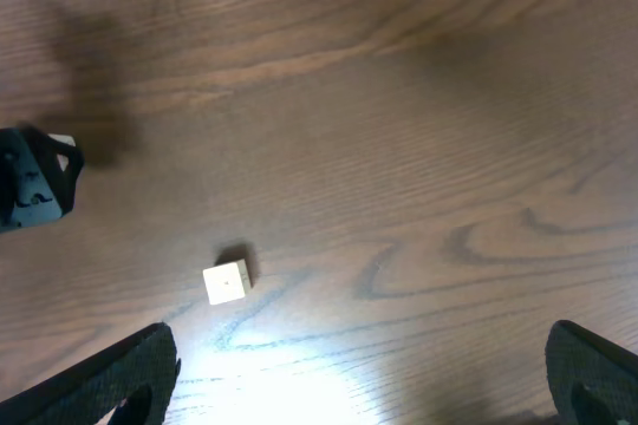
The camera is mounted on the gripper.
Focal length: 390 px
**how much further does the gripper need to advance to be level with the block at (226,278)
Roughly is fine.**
8 inches

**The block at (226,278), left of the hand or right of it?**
Left

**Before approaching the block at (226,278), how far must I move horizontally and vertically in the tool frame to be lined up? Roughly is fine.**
Left: 4 inches and down: 5 inches

